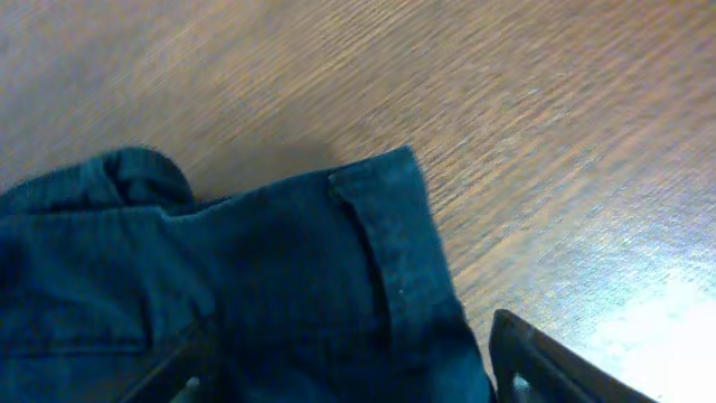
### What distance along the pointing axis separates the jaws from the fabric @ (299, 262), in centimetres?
2.5 centimetres

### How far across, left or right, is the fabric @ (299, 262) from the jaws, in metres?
left 0.018 metres

